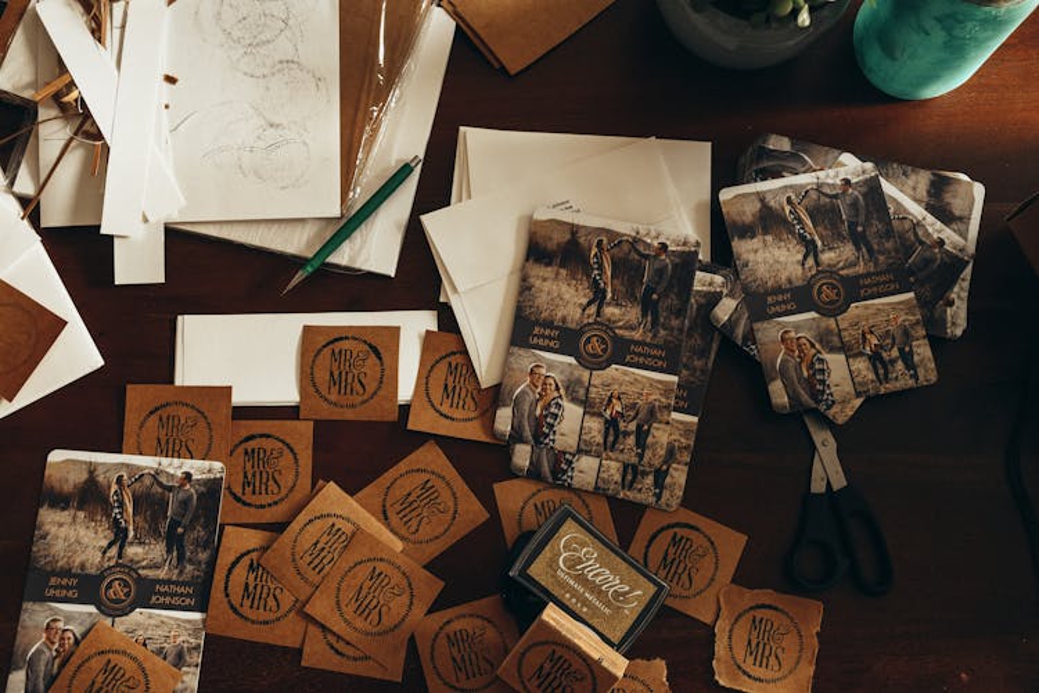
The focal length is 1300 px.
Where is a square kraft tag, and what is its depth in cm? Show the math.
Position in the image: (320, 541)
Opposite edges: (274, 575), (362, 507)
Size in the image = sqrt((362 - 274)**2 + (575 - 507)**2) = 111 px
Actual size ~ 7.0 cm
Distance = focal length * actual size / size in the image = 1300 * 7.0 / 111 = 82.0 cm
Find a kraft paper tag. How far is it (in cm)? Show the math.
Position in the image: (374, 598)
Opposite edges: (305, 610), (442, 584)
Size in the image = sqrt((442 - 305)**2 + (610 - 584)**2) = 139 px
Actual size ~ 8.7 cm
Distance = focal length * actual size / size in the image = 1300 * 8.7 / 139 = 81.4 cm
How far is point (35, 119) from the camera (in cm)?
84.9
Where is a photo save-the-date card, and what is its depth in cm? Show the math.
Position in the image: (597, 356)
Opposite edges: (589, 489), (606, 221)
Size in the image = sqrt((606 - 589)**2 + (489 - 221)**2) = 269 px
Actual size ~ 17.2 cm
Distance = focal length * actual size / size in the image = 1300 * 17.2 / 269 = 83.1 cm
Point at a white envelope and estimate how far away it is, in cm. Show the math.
Position in the image: (504, 232)
Opposite edges: (449, 295), (660, 151)
Size in the image = sqrt((660 - 449)**2 + (295 - 151)**2) = 255 px
Actual size ~ 16.6 cm
Distance = focal length * actual size / size in the image = 1300 * 16.6 / 255 = 84.6 cm
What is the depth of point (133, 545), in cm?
81.8
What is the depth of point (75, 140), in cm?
84.1
